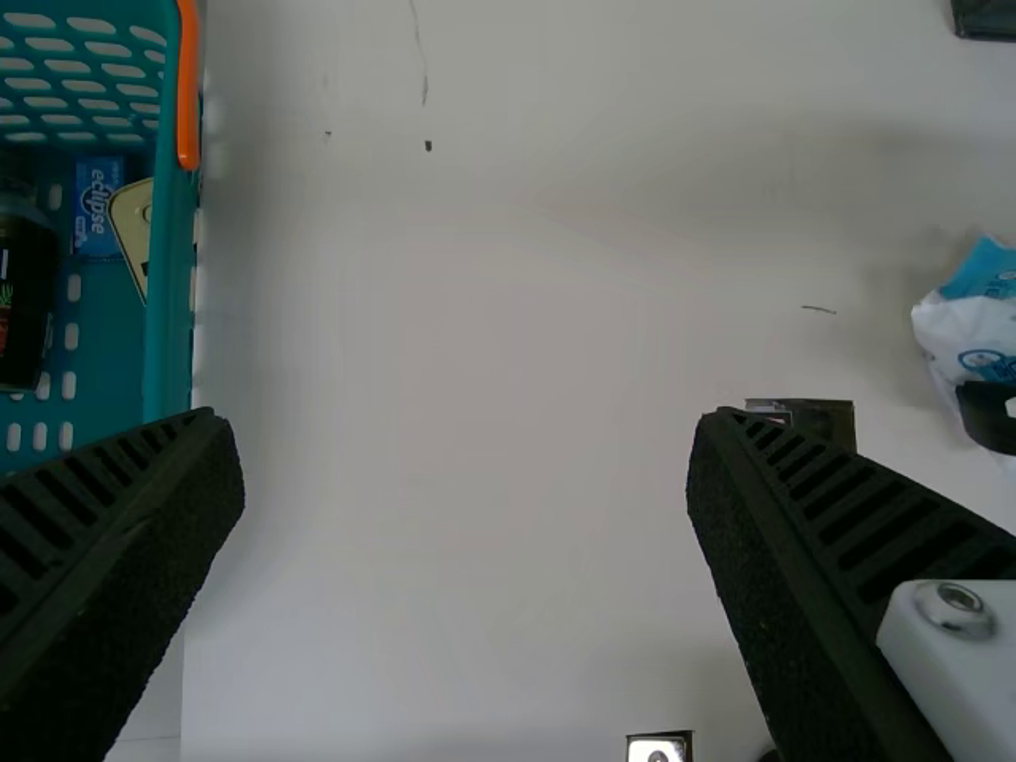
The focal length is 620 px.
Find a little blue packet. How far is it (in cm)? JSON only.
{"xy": [96, 208], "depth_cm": 44.8}
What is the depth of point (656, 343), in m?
0.366
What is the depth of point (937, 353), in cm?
35.2
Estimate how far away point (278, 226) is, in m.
0.348
